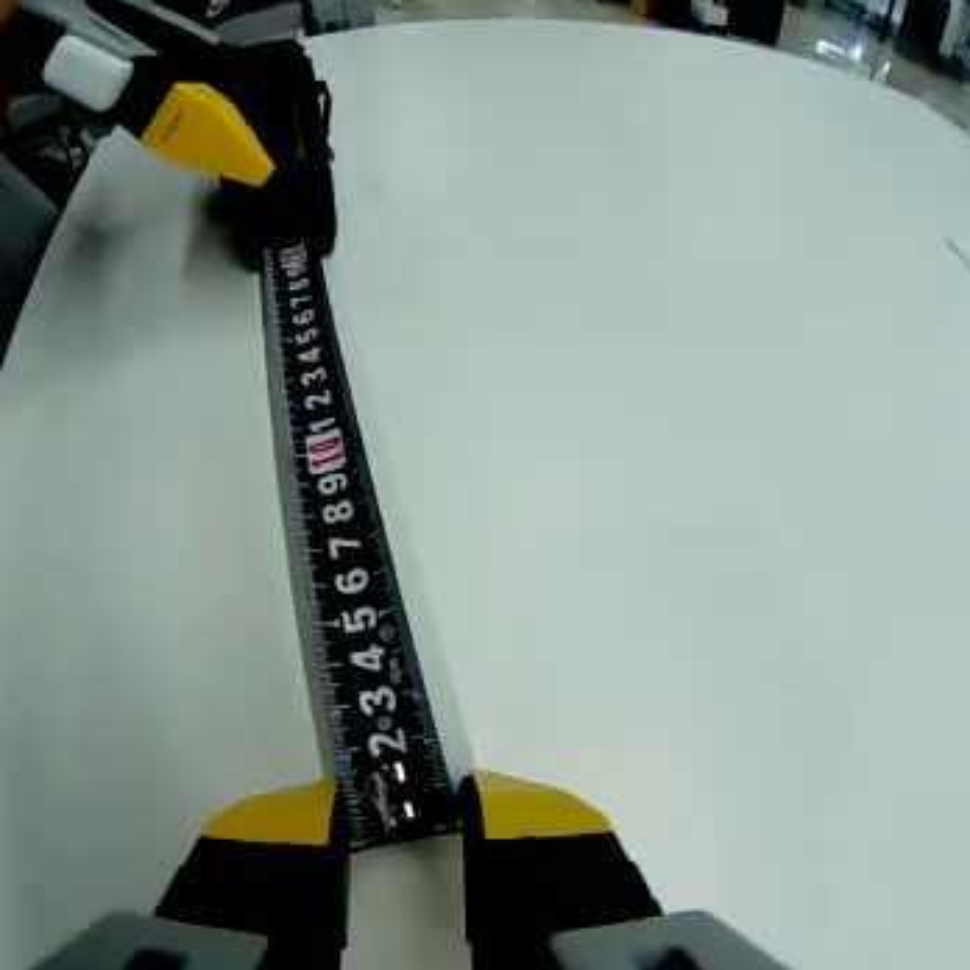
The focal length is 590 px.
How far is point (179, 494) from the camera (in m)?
0.17
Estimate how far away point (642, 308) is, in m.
0.21
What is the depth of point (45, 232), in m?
0.28
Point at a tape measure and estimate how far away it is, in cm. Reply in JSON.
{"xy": [374, 712], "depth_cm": 12.3}
